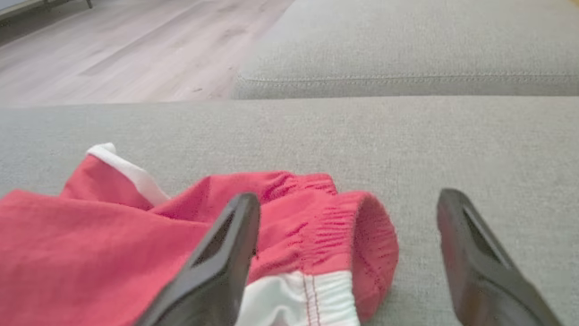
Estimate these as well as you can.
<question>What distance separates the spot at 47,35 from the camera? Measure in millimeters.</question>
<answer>About 2465 millimeters.</answer>
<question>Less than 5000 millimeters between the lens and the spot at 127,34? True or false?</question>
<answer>True.</answer>
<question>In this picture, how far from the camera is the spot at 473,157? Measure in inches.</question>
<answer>About 11 inches.</answer>
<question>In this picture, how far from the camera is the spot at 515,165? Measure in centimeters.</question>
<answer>About 27 centimeters.</answer>
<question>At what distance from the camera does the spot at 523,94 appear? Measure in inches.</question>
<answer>About 20 inches.</answer>
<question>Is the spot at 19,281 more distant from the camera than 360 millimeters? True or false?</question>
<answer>False.</answer>
